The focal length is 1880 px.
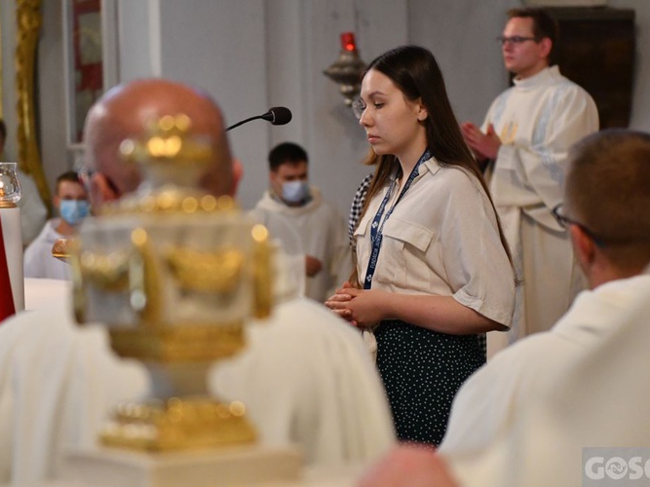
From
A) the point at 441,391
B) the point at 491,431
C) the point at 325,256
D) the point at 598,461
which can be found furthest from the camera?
the point at 325,256

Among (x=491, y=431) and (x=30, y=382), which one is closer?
(x=30, y=382)

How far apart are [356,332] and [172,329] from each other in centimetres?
109

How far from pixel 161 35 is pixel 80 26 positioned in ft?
7.34

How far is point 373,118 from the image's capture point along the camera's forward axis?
18.9 feet

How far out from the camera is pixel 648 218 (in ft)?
10.8

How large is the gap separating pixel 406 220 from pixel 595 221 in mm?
2291

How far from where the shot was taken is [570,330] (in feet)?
10.7

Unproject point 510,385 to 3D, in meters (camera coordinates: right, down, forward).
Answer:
(0.33, 0.25, 3.35)

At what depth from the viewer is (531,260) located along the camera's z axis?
34.9 feet

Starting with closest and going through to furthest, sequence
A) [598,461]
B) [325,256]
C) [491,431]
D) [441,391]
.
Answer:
[598,461] < [491,431] < [441,391] < [325,256]

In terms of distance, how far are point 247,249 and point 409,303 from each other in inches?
146

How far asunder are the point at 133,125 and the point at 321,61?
10688 millimetres

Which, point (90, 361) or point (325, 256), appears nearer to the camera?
point (90, 361)

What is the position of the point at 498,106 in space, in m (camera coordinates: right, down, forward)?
(1.01, -0.79, 10.91)

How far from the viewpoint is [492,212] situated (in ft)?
18.8

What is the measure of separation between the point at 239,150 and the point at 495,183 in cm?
309

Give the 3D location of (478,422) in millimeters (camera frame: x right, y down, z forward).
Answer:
(274, 319, 3347)

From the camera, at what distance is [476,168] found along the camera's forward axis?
576cm

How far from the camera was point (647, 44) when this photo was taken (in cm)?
1233

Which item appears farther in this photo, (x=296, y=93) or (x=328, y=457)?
(x=296, y=93)

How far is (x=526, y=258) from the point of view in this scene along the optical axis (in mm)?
10607

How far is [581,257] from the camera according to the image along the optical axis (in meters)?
3.38
